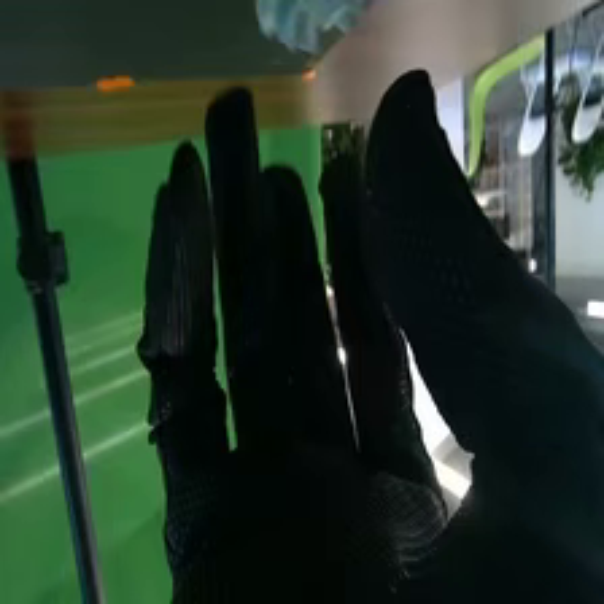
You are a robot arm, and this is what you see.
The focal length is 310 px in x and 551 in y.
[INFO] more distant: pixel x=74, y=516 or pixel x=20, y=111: pixel x=74, y=516
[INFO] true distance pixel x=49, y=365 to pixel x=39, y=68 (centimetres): 20
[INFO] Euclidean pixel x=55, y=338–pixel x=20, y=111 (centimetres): 15
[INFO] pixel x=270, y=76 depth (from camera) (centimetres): 25
